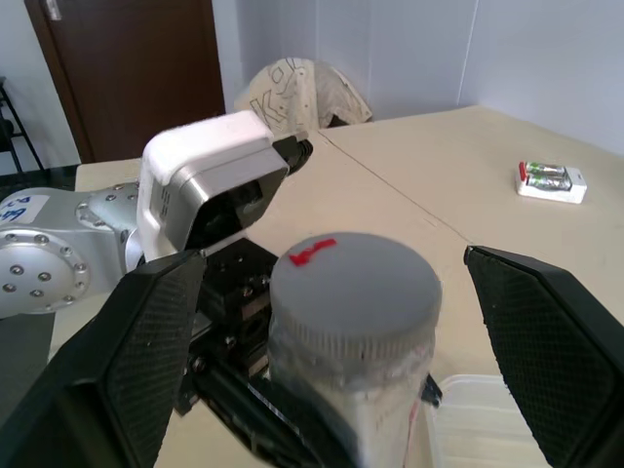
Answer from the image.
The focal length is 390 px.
Input: Hey, how wide's the lid @ <355, 283> (centimetres)? Write numbers in words.
Output: Four centimetres
Input: Work out how far the lid @ <355, 283> is from the camera's viewpoint. Report lengths in centimetres. Write numbers in words.
Output: Ten centimetres
